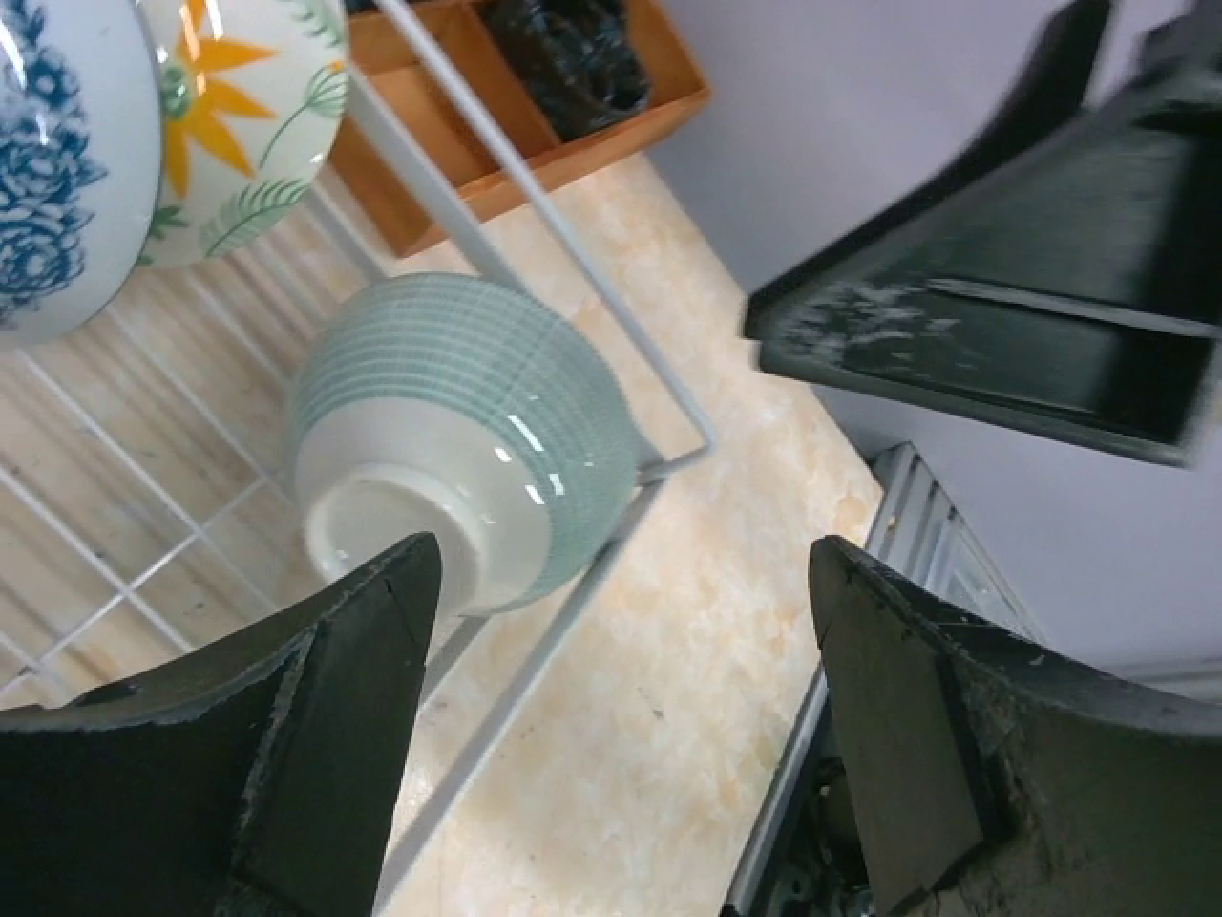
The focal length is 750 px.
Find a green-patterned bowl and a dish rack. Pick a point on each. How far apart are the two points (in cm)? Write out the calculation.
Green-patterned bowl: pixel (455, 415), depth ≈ 20.0 cm
Dish rack: pixel (270, 276), depth ≈ 30.9 cm
Offset across the image ≈ 12.1 cm
Depth offset = 30.9 − 20.0 = 10.9 cm
Straight-line distance = √(offset across the image² + depth offset²) = √(12.1² + 10.9²) = 16.3 cm
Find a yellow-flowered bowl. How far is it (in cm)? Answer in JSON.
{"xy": [252, 67], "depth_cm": 19.1}
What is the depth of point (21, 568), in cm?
22.9
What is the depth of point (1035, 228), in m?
0.139
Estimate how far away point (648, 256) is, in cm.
47.7
